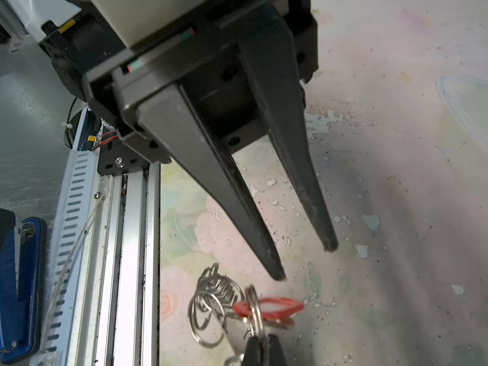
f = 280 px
The blue stapler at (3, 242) left of the gripper? Answer: yes
What's the forward offset of the blue stapler from the fingertips along the tool axis? No need to be exact. Answer: about 19 cm
